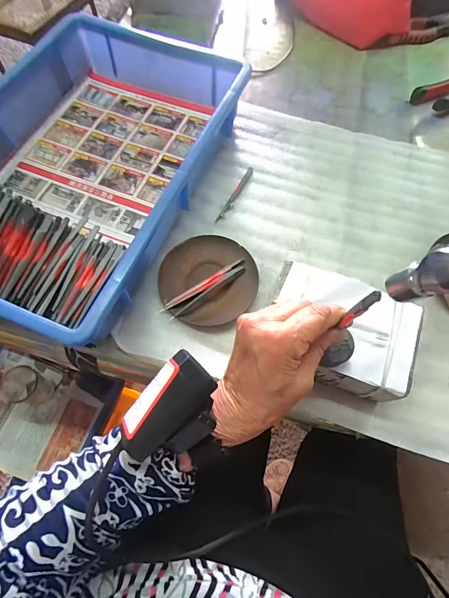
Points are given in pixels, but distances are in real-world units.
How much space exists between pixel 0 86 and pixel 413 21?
712 millimetres

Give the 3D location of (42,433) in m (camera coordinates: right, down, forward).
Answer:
(-0.328, 0.243, 0.581)

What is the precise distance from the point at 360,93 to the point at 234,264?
1.317 feet

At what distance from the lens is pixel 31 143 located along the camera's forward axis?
0.46 metres

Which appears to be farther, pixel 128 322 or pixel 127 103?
pixel 127 103

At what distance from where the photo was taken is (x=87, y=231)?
0.37 m

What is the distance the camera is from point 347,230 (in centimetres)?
42.4

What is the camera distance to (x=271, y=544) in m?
0.36

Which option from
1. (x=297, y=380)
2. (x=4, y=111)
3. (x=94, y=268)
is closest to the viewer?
(x=297, y=380)

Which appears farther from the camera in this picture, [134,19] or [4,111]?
[134,19]

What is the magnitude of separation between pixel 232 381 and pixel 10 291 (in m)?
0.27

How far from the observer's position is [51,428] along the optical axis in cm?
58.5

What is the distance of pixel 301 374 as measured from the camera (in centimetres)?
23.0

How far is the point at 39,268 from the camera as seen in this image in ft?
1.15

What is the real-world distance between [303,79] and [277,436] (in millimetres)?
789

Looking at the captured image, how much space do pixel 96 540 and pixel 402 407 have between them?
1.004 feet

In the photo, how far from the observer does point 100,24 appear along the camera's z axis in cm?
46.5

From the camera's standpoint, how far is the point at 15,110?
427mm

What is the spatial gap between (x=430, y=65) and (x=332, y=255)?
1.534 ft

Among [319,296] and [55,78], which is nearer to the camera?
[319,296]

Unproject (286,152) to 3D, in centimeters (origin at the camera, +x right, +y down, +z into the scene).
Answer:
(9.2, -21.8, 47.8)

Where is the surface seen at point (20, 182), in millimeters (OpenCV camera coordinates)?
(-274, -156, 433)

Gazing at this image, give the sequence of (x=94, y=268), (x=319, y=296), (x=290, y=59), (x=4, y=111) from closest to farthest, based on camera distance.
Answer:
(x=319, y=296) < (x=94, y=268) < (x=4, y=111) < (x=290, y=59)
